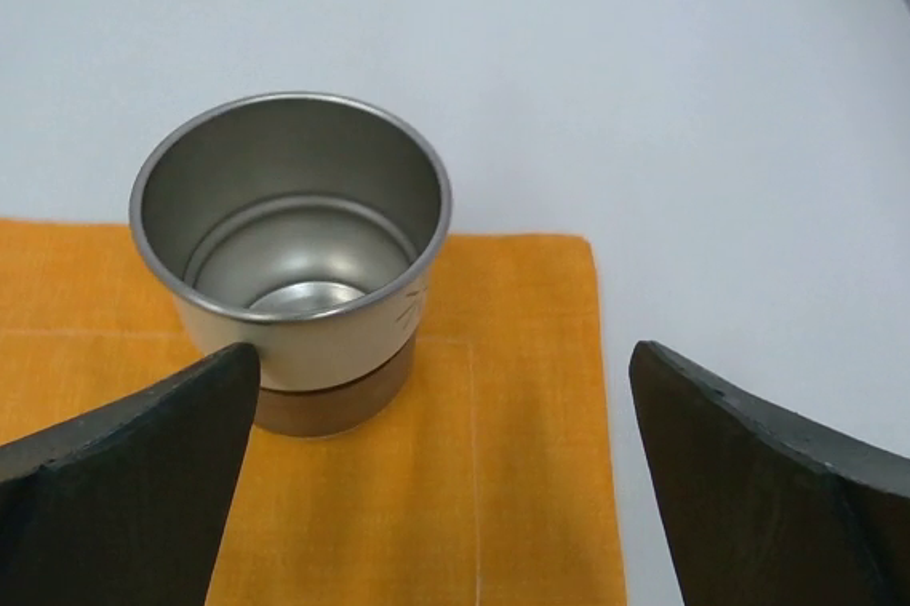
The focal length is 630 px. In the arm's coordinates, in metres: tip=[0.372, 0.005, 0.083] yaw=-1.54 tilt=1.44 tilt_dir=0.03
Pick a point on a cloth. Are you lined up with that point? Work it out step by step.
Cloth: at (448, 525)
Where the gripper would land, going straight down: (435, 449)
Offset right in the picture ≈ 0.005 m
Offset up in the picture ≈ -0.023 m
Picture right, in the arm's axes = (cos(yaw), sin(yaw)) = (cos(-1.54), sin(-1.54)) = (0.031, -1.000)
Picture up, in the arm's axes = (-sin(yaw), cos(yaw)) = (1.000, 0.031)
Move = offset right × picture right + offset up × picture up = 0.005 × (0.031, -1.000) + (-0.023) × (1.000, 0.031) = (-0.023, -0.006) m
New position = tip + move = (0.372, 0.005) + (-0.023, -0.006) = (0.349, -0.001) m
Length of the move = √((-0.023)² + (-0.006)²) = 0.024 m
Lined up (within 0.02 m)? 0.024 ≥ 0.02, so no
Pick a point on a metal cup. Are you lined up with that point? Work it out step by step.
Metal cup: at (291, 211)
Where the gripper would land, going straight down: (435, 449)
Offset right in the picture ≈ -0.048 m
Offset up in the picture ≈ 0.061 m
Picture right, in the arm's axes = (cos(yaw), sin(yaw)) = (cos(-1.54), sin(-1.54)) = (0.031, -1.000)
Picture up, in the arm's axes = (-sin(yaw), cos(yaw)) = (1.000, 0.031)
Move = offset right × picture right + offset up × picture up = -0.048 × (0.031, -1.000) + 0.061 × (1.000, 0.031) = (0.060, 0.050) m
New position = tip + move = (0.372, 0.005) + (0.060, 0.050) = (0.432, 0.055) m
Length of the move = √(0.060² + 0.050²) = 0.078 m
Lined up (within 0.02 m)? 0.078 ≥ 0.02, so no
